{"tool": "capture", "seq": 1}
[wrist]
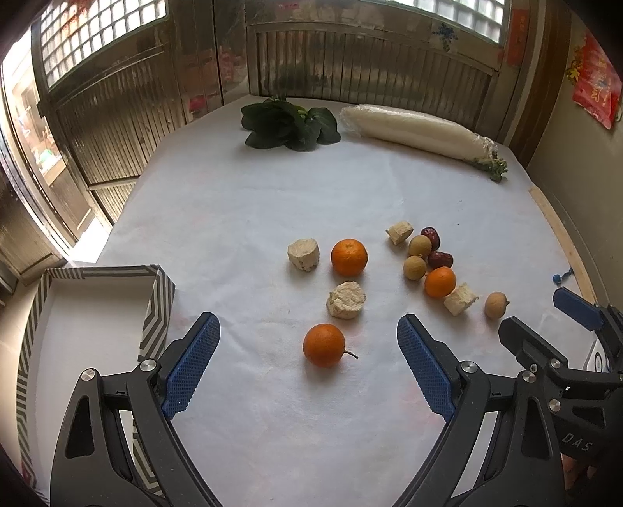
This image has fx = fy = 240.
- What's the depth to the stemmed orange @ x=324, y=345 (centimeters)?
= 16
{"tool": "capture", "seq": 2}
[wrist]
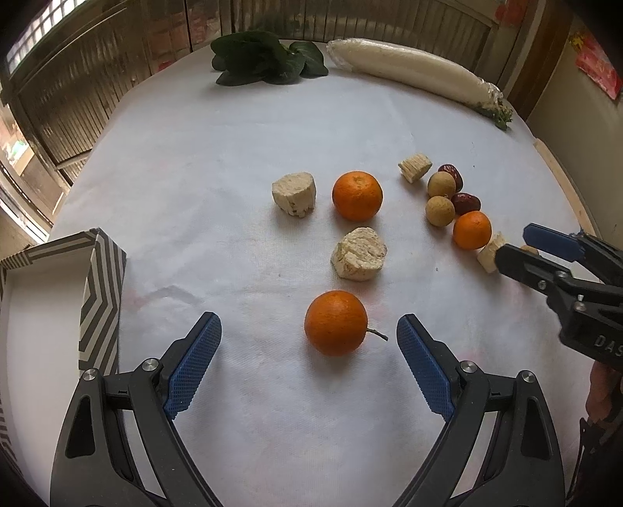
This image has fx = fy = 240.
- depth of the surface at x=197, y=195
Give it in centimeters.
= 17
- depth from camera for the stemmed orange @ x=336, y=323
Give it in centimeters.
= 10
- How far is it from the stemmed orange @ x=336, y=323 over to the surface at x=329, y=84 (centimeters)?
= 30
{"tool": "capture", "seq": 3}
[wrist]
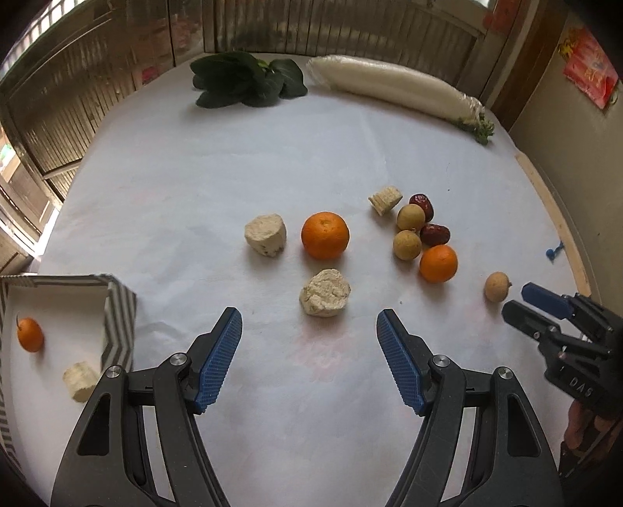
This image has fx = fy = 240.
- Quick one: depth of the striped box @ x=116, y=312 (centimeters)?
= 11
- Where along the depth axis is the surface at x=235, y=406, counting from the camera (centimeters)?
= 12
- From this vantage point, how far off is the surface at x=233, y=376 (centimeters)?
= 13
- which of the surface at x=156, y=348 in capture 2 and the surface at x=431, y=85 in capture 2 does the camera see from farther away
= surface at x=431, y=85 in capture 2
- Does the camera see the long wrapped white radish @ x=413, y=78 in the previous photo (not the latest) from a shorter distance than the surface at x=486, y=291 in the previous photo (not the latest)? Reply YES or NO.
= NO
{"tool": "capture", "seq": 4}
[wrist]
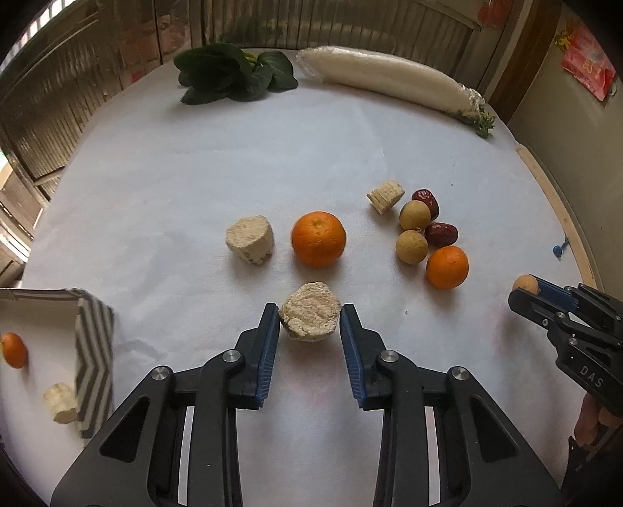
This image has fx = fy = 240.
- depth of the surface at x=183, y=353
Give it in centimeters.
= 12
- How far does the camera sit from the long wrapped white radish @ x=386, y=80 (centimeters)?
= 26
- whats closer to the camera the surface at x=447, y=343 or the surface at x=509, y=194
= surface at x=447, y=343
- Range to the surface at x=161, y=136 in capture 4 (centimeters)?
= 21
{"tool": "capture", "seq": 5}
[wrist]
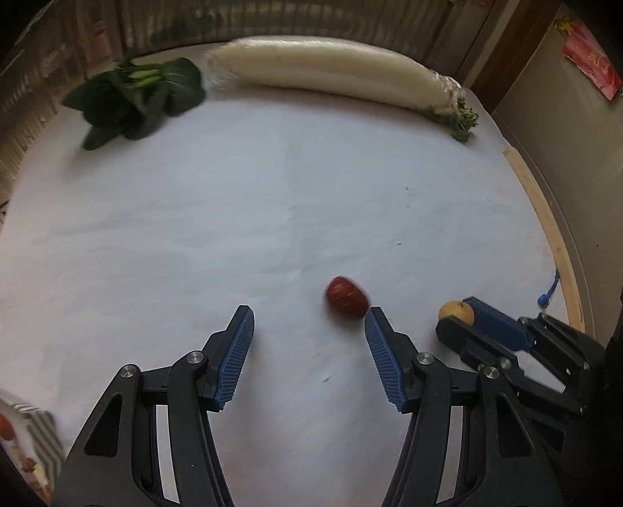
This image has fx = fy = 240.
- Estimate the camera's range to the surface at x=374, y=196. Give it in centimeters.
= 18
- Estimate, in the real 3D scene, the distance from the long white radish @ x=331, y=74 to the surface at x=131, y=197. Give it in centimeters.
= 22
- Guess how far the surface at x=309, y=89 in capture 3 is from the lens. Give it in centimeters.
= 30
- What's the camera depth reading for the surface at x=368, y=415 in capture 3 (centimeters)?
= 13
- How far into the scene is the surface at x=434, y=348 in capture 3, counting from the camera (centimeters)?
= 15
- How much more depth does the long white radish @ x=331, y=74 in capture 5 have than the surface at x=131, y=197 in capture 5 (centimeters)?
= 5
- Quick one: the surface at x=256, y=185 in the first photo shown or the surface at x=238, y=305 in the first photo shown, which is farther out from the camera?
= surface at x=256, y=185 in the first photo shown
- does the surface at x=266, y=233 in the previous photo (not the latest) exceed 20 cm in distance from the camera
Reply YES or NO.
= NO
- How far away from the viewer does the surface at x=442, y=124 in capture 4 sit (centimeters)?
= 28
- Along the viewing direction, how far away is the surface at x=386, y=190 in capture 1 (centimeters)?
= 30
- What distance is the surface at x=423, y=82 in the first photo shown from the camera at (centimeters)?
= 43
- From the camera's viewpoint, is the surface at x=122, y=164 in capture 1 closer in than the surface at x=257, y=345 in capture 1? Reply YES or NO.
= NO
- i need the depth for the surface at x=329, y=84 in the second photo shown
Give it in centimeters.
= 26
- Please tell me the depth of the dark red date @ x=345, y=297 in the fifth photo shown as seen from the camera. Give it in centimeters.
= 13
